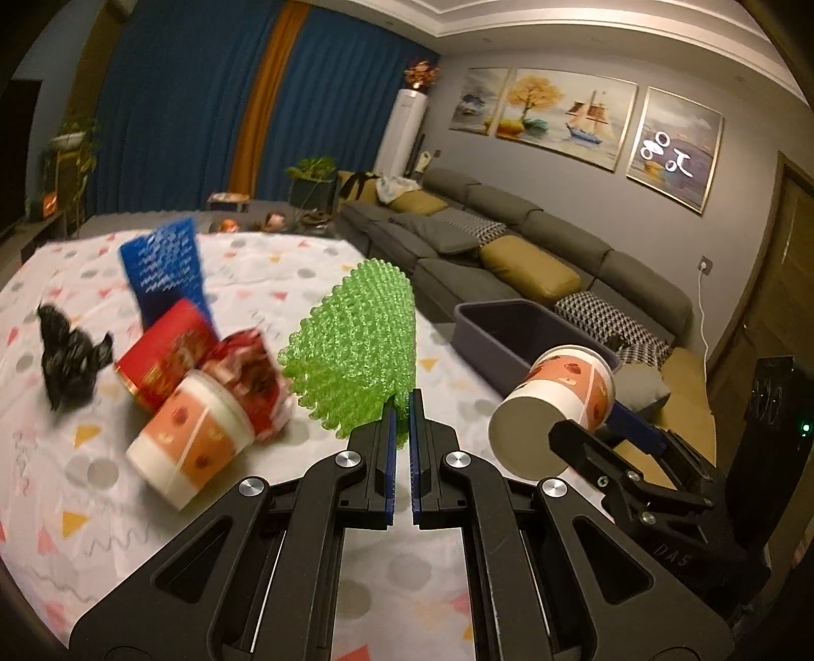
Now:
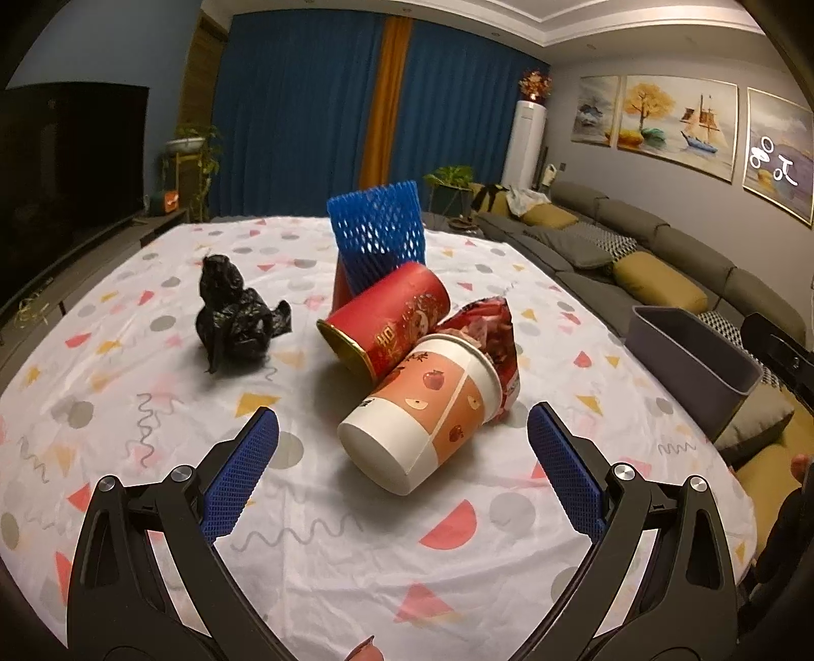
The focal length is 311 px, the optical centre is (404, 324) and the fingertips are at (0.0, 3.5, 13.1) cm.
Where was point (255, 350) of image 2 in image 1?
[82, 386]
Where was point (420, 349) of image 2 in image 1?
[181, 385]
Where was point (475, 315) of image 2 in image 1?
[232, 347]
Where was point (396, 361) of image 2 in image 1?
[166, 395]
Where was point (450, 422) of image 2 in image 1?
[193, 453]
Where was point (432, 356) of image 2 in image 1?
[183, 393]
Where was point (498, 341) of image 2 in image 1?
[261, 368]
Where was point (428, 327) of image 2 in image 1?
[194, 361]
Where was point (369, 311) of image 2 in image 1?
[144, 352]
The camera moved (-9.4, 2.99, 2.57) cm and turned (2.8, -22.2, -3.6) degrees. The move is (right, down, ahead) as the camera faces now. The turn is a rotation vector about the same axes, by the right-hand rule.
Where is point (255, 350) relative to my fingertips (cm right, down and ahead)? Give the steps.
In image 1: (82, 386)
Lens distortion: too large to triangulate
Depth ≈ 22.7 cm
Right of the camera ≈ -11.9 cm
Down from the camera ≈ 2.1 cm
From the fingertips = (right, down, depth) − fingertips = (-11.9, 2.1, 22.7) − (0.0, 3.5, 13.1) = (-11.9, -1.4, 9.6) cm
If I closed now, would that point be between the fingertips? no
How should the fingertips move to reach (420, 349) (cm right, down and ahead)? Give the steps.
In image 1: (181, 385)
Lens distortion: too large to triangulate
Depth ≈ 18.9 cm
Right of the camera = (x − centre x) × depth / focal length = (420 − 404) × 18.9 / 311 = 1.0 cm
Down from the camera = (y − centre y) × depth / focal length = (349 − 324) × 18.9 / 311 = 1.5 cm
From the fingertips = (right, down, depth) − fingertips = (1.0, 1.5, 18.9) − (0.0, 3.5, 13.1) = (1.0, -2.0, 5.8) cm
If I closed now, would that point be between the fingertips? no
